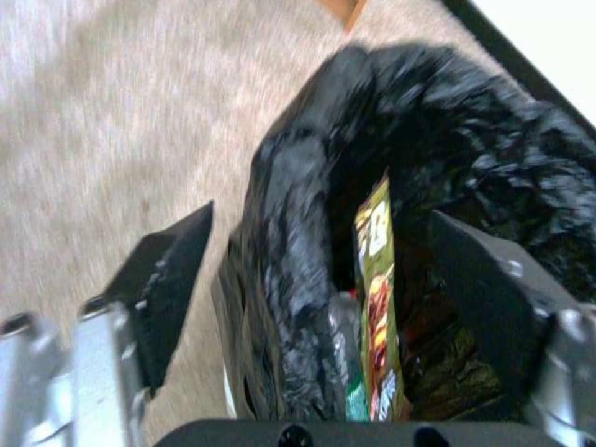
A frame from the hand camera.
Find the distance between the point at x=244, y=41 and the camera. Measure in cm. 49.2 cm
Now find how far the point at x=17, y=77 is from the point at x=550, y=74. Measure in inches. 43.9 in
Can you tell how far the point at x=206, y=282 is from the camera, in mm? 363 mm
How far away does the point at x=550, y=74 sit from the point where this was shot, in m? 0.807 m
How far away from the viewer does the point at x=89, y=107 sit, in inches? 14.4 in
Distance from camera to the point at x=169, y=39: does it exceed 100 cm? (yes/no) No
